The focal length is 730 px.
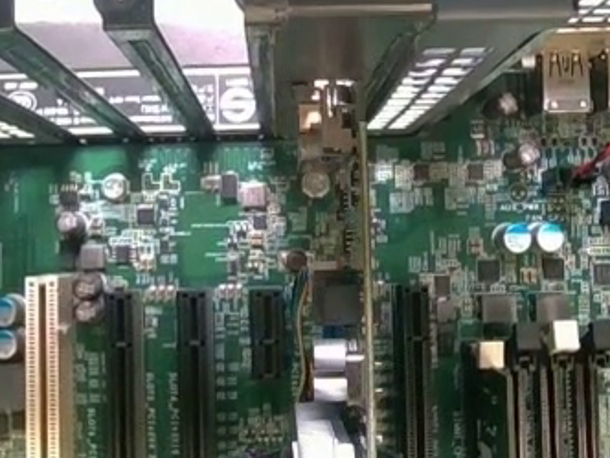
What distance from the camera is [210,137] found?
20.9cm

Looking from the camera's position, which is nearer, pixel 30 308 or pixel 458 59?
pixel 458 59

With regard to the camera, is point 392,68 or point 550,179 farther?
point 550,179

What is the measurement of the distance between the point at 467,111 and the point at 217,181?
7.6 centimetres

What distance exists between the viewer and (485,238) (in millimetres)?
214

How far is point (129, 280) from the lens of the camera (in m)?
0.210

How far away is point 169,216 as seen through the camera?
0.211 m

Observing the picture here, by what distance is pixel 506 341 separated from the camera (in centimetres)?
20.7

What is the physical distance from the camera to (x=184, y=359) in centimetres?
20.7

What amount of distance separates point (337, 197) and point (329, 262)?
0.062ft

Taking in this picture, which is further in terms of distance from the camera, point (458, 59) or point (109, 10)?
point (458, 59)

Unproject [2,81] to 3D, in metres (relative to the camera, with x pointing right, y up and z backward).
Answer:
(-0.060, 0.029, -0.139)

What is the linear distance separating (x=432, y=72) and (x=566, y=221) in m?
0.100

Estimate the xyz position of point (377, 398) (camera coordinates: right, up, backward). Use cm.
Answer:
(2.1, -4.8, -20.9)

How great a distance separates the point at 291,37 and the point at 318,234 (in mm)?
106

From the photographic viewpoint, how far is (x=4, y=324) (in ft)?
0.663

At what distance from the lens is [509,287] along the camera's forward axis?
21.4 centimetres

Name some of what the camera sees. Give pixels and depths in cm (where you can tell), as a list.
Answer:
- green motherboard [180, 216]: 21.1 cm
- gpu [329, 379]
